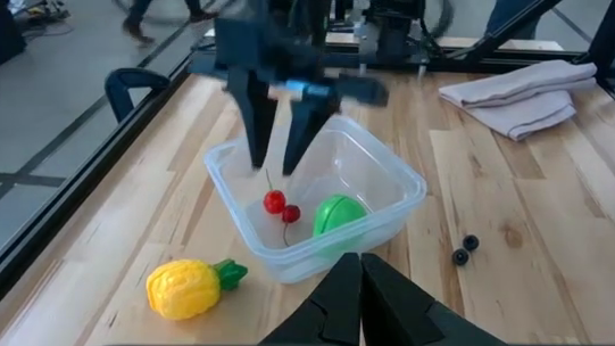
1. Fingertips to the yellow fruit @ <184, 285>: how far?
22.3 centimetres
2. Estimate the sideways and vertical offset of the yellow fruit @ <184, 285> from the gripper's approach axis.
12.7 centimetres left / 10.0 centimetres down
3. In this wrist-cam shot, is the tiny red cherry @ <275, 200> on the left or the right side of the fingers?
Left
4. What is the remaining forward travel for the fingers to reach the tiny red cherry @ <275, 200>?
27.4 centimetres
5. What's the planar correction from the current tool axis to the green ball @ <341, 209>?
0.2 centimetres left / 6.2 centimetres down
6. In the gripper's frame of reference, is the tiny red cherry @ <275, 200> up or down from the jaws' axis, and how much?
7.1 centimetres down
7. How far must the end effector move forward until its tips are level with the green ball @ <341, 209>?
22.2 centimetres
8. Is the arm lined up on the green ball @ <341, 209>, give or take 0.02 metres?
No
